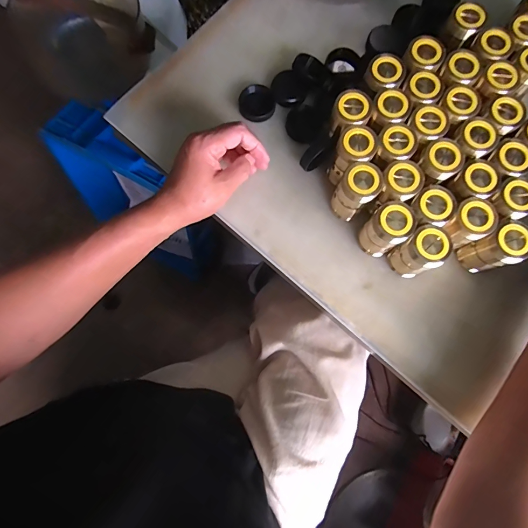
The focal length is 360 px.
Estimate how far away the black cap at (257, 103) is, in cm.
44.1
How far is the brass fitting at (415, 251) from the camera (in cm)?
38.4
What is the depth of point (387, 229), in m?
0.368
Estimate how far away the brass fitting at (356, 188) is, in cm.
39.6
